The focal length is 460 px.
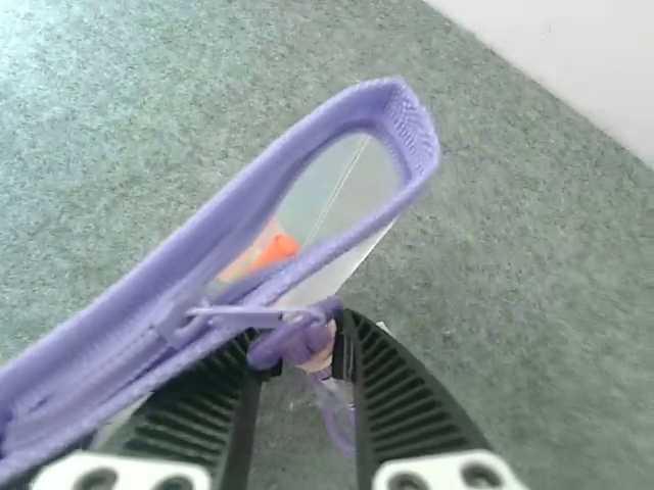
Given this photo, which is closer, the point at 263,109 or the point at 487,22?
the point at 263,109

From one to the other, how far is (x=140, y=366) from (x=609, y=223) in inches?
14.51

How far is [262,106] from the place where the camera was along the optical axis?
1.154 feet

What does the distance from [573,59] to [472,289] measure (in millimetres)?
204

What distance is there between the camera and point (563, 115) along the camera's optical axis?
0.389 m

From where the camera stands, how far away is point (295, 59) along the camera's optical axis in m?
0.371

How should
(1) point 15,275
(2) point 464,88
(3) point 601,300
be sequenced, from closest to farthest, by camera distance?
(1) point 15,275
(3) point 601,300
(2) point 464,88

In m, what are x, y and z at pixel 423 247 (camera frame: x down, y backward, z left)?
(0.001, -0.329, -0.062)

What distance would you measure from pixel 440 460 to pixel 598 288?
0.314 metres

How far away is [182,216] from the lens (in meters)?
0.313

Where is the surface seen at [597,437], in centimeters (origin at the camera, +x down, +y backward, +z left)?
(12.4, -29.9, -16.8)

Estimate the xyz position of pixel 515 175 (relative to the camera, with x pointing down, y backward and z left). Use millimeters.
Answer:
(-55, -361, -139)

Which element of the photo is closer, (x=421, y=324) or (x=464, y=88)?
(x=421, y=324)

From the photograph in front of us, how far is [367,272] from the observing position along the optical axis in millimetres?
316

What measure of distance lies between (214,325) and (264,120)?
28.1 cm

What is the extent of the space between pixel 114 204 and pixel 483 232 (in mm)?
259

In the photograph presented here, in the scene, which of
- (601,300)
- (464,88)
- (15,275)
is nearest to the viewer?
(15,275)

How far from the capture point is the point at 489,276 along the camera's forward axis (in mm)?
328

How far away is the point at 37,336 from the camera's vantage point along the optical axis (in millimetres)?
275

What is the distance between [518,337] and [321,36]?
28.1 cm

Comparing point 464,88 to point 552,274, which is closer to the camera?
point 552,274

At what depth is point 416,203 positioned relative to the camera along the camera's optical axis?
341mm

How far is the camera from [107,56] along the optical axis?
34.9 centimetres
